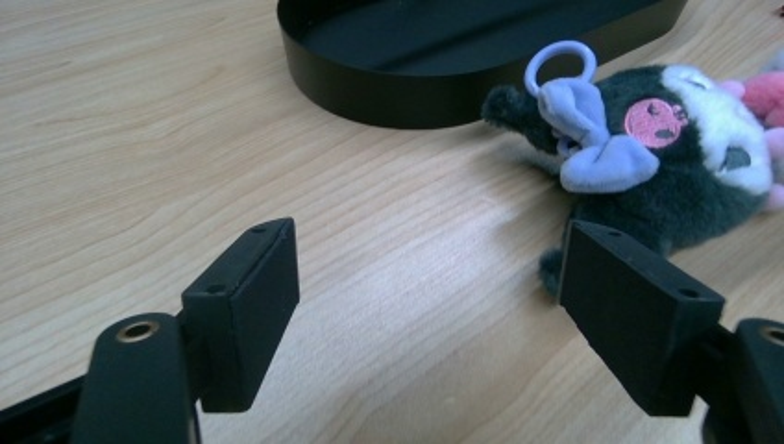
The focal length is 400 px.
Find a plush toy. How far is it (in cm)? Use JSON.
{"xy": [661, 158], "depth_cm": 13.1}
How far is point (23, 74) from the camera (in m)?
0.24
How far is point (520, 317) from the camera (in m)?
0.14
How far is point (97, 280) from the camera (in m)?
0.15
